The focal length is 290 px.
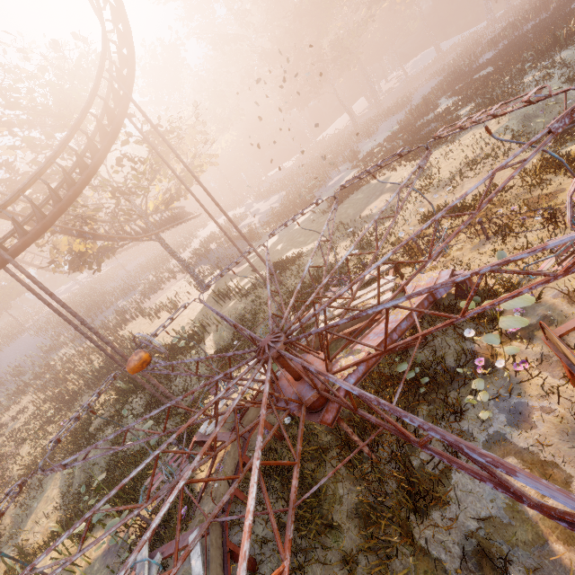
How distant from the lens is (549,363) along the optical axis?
5027mm

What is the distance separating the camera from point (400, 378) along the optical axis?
6.70 metres

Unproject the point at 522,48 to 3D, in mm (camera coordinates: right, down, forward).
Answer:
(17748, -18020, 21719)

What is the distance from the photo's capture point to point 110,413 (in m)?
16.1

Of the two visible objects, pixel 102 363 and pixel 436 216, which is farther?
pixel 102 363

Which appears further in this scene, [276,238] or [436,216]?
[276,238]

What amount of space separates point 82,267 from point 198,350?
1290 centimetres

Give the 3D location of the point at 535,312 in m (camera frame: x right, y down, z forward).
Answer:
(5.09, 0.51, 5.91)

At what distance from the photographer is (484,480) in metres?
1.66

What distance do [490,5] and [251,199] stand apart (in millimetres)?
58442

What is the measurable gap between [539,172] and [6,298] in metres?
65.8

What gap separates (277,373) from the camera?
29.0 ft

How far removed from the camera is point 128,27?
12.5 metres

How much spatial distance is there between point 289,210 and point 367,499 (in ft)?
102

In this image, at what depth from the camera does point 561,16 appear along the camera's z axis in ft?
71.8

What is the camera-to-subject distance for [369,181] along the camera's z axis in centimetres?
2064

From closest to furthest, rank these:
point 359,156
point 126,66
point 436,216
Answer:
point 436,216
point 126,66
point 359,156

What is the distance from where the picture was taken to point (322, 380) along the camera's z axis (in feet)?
11.0

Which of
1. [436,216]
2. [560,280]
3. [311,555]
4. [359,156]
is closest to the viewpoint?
[436,216]

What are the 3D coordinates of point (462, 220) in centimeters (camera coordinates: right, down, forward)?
(615, -236, 1012)

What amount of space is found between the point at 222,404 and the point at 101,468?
922 centimetres

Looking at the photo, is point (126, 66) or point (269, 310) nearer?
point (269, 310)

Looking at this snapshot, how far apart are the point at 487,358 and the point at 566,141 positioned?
1020 centimetres
